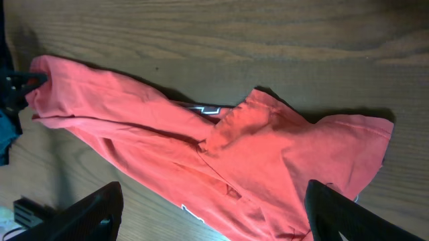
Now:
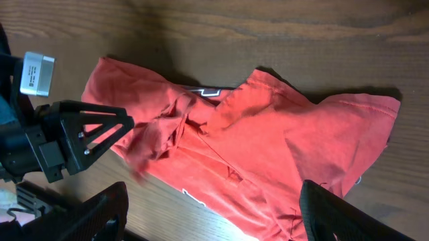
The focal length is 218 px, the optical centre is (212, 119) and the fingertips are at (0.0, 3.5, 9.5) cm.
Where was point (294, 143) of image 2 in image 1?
[292, 163]
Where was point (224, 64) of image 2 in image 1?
[223, 83]
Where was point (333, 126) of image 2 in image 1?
[329, 146]
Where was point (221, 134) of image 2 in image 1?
[220, 152]
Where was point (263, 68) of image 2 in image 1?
[261, 88]
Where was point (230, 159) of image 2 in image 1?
[228, 177]
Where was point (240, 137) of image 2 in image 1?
[239, 155]
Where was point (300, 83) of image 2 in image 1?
[297, 103]
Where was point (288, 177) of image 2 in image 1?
[286, 195]
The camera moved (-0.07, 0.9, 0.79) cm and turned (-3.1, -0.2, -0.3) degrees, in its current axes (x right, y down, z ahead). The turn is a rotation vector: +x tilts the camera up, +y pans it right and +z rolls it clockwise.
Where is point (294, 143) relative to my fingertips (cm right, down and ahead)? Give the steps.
Same point in image 1: (292, 163)
Lens distortion: small
Without the rotation = (292, 163) rotated by (3.1, 0.2, 0.3) degrees = (292, 151)
Parallax in y = 151 - 143 = 8 px, too small to triangulate
Depth ≈ 24.0 cm
Right of the camera = (x - centre x) * depth / focal length = (294 - 212) * 24.0 / 218 = 9.0 cm
Down from the camera = (y - centre y) * depth / focal length = (143 - 119) * 24.0 / 218 = 2.6 cm
From the fingertips = (right, down, depth) - fingertips = (9.0, 2.6, 24.0) - (0.0, 3.5, 9.5) = (9.0, -0.9, 14.5) cm
Between the fingers? no
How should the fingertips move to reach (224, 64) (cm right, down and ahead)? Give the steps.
Same point in image 1: (223, 83)
Lens distortion: small
Without the rotation = (223, 83) rotated by (3.1, 0.2, 0.3) degrees = (224, 71)
Parallax in y = 71 - 64 = 7 px, too small to triangulate
Depth ≈ 30.6 cm
Right of the camera = (x - centre x) * depth / focal length = (224 - 212) * 30.6 / 218 = 1.7 cm
Down from the camera = (y - centre y) * depth / focal length = (64 - 119) * 30.6 / 218 = -7.7 cm
From the fingertips = (right, down, depth) - fingertips = (1.7, -7.7, 30.6) - (0.0, 3.5, 9.5) = (1.7, -11.2, 21.1) cm
Between the fingers? no
